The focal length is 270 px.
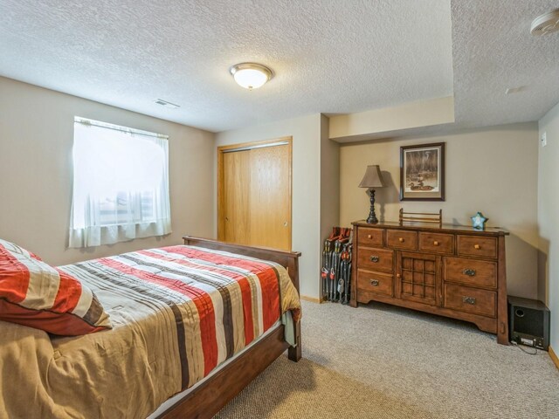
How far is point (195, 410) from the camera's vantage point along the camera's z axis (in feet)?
4.44

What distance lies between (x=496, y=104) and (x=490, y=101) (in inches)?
3.9

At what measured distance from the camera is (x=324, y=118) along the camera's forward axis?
341cm

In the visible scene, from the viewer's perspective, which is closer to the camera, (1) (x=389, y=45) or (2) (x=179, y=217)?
(1) (x=389, y=45)

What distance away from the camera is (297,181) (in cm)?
355

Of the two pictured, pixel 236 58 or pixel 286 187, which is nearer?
pixel 236 58

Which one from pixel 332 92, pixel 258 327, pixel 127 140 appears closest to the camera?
pixel 258 327

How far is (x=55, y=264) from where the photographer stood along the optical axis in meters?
2.75

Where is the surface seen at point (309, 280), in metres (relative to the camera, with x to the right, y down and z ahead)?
(0.39, 0.92, 3.48)

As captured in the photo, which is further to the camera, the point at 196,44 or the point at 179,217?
the point at 179,217

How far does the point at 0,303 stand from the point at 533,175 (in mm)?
4015

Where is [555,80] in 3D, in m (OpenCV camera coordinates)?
(1.89, -0.88, 1.84)

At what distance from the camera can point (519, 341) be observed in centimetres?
237

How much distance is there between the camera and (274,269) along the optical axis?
6.61 feet

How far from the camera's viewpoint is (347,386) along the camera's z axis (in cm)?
186

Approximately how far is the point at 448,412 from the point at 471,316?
1.27 m

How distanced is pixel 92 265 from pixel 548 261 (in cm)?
387

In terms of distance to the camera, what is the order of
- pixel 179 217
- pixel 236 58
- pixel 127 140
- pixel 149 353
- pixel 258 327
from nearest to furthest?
pixel 149 353, pixel 258 327, pixel 236 58, pixel 127 140, pixel 179 217

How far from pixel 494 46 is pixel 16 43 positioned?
304 cm

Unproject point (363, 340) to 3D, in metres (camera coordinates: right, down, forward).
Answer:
(0.77, 1.20, 2.47)

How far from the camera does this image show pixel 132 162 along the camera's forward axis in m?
3.32

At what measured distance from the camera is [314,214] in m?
3.42

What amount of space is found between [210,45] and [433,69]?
1763 millimetres
